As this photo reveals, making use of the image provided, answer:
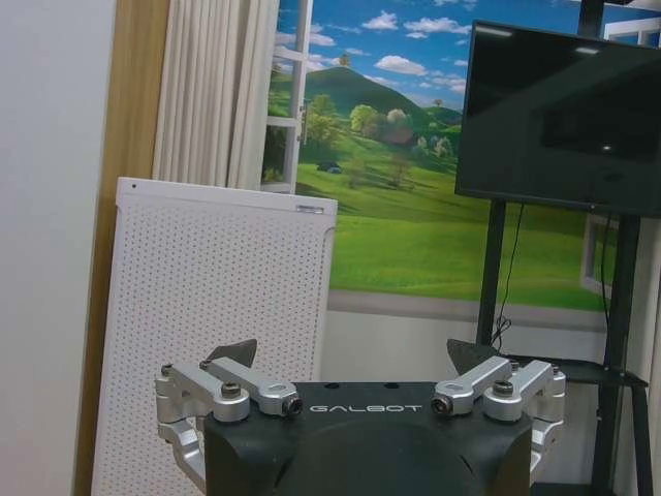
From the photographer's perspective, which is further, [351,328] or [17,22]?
[351,328]

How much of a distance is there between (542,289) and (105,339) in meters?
1.54

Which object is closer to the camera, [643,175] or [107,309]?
[107,309]

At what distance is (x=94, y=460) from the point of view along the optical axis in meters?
1.10

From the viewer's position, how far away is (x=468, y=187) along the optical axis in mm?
1324

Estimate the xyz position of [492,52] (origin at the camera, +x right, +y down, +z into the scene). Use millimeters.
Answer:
(517, -652, 1304)

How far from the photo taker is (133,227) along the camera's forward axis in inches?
40.26

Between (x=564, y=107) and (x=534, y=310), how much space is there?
2.508 ft

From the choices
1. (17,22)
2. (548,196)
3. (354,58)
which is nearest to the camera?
(17,22)

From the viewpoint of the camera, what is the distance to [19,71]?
102.6cm

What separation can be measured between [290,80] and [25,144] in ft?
2.95

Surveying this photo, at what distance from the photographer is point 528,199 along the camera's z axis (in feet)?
4.41

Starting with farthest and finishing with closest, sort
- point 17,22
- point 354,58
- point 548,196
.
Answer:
1. point 354,58
2. point 548,196
3. point 17,22

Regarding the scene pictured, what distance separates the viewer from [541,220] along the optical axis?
1.61 metres

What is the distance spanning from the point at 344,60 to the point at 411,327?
3.492ft

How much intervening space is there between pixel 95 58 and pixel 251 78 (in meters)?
0.50

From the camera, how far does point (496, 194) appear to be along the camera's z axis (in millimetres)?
1335

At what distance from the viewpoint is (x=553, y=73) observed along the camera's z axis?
132.6 cm

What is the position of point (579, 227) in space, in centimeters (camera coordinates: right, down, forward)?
(99.2, -10.7, 161.9)

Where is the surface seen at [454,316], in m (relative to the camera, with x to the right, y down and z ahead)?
(0.486, 0.245, 1.608)

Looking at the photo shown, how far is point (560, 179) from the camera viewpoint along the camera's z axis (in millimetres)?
1348

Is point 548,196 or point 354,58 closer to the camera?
point 548,196

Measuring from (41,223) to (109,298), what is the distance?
0.26 metres
